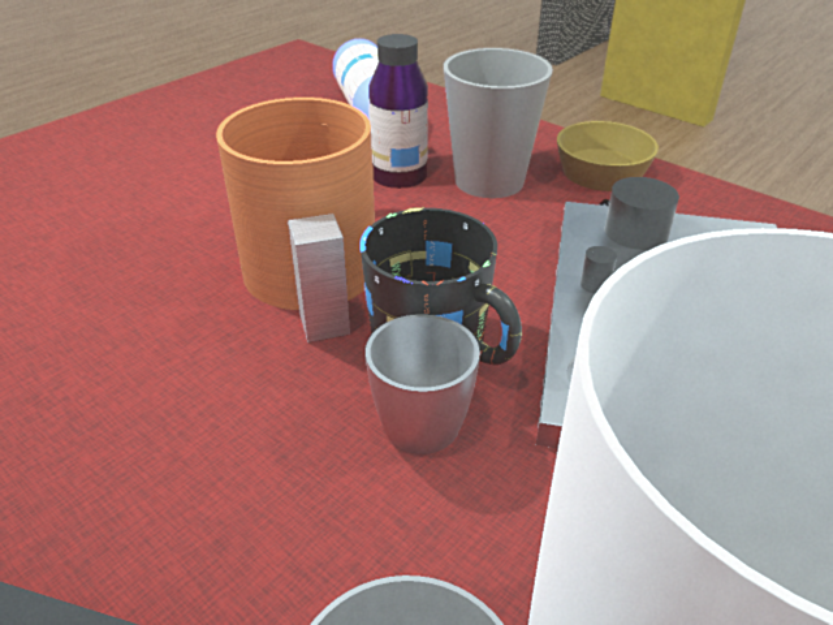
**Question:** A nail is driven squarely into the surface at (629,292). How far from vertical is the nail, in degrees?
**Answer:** 90

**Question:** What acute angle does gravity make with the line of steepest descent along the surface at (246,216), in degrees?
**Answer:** 0

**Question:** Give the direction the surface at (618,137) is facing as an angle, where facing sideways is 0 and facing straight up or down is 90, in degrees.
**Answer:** 17

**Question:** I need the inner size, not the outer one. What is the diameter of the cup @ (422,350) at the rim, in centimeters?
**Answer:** 5.0

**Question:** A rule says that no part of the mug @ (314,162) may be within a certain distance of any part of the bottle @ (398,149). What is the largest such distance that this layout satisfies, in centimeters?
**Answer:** 4.1

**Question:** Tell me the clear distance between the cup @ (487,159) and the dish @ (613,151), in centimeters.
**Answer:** 2.4

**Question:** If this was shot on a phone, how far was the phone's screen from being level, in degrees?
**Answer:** 51

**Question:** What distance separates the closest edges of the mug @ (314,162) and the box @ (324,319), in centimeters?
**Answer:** 0.5

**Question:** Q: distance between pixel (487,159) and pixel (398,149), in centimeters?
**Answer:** 6.9

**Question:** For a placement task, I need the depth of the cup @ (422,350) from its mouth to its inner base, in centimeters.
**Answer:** 4.9

